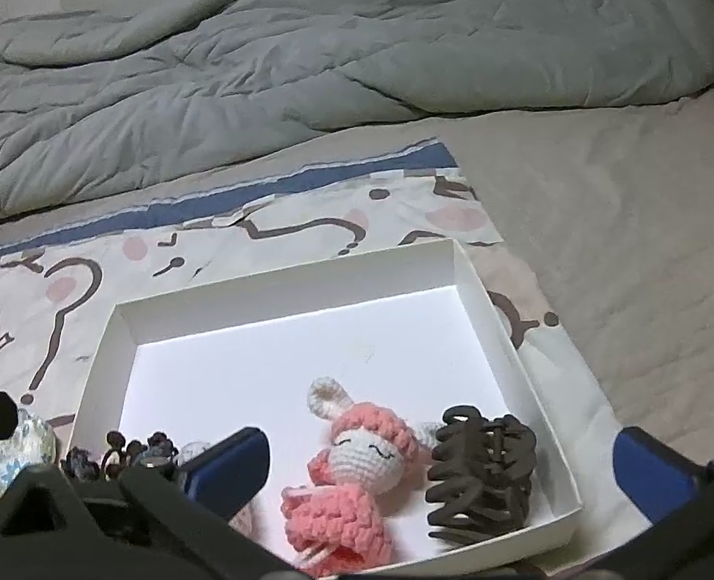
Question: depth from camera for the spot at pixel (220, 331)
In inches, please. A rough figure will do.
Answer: approximately 19 in

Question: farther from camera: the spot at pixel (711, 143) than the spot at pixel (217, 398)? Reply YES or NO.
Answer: YES

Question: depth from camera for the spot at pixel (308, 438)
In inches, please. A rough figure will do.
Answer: approximately 15 in

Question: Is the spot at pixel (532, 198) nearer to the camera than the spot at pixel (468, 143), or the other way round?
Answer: the spot at pixel (532, 198)

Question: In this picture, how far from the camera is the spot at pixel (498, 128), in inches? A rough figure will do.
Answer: approximately 30 in

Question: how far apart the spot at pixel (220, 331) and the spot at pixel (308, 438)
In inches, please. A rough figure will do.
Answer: approximately 6 in

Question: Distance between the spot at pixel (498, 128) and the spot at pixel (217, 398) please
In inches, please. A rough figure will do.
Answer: approximately 23 in

